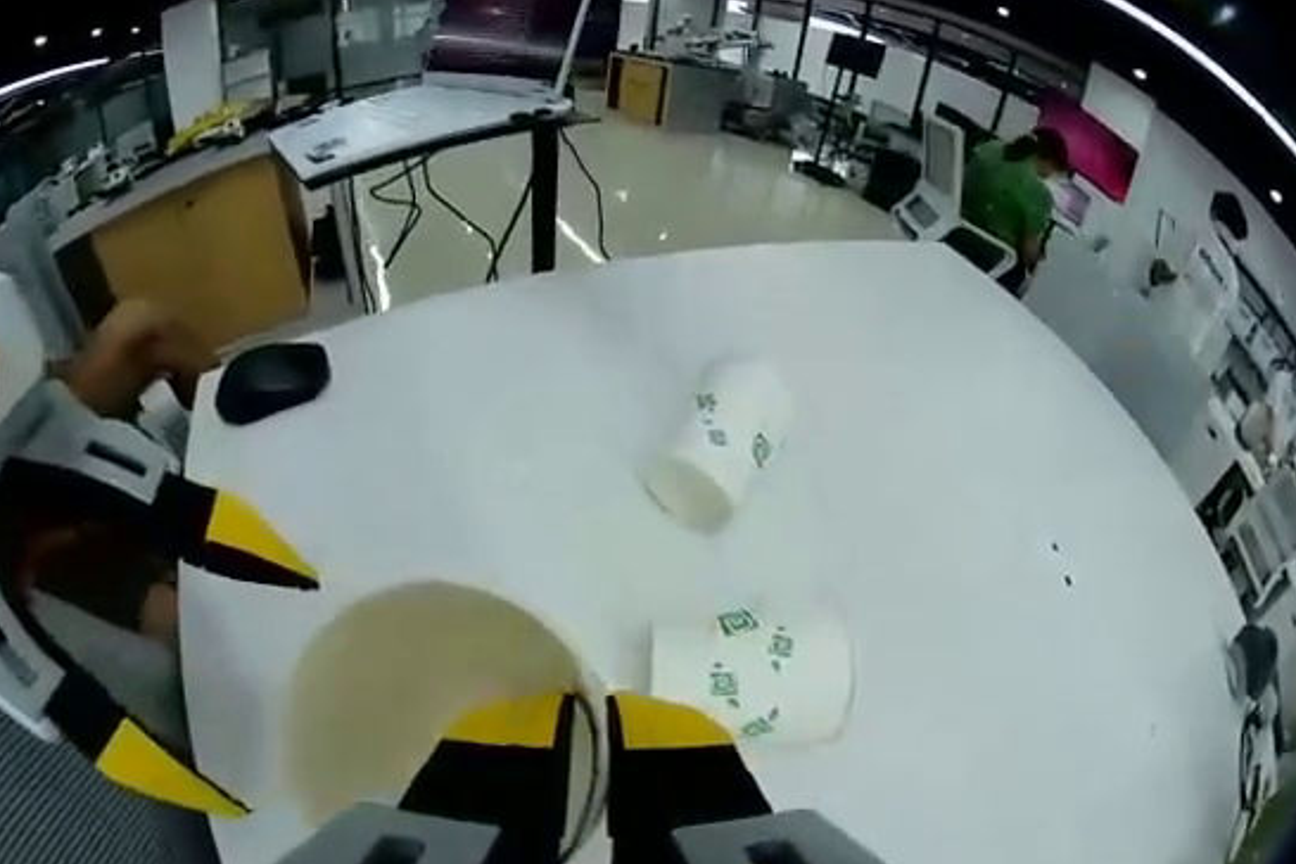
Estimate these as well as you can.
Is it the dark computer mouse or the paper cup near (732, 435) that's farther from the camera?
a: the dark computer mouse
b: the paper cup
a: the dark computer mouse

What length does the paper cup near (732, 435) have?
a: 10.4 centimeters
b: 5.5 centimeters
a: 10.4 centimeters

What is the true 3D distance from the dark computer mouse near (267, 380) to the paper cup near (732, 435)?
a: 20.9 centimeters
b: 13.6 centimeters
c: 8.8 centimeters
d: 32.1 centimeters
d: 32.1 centimeters

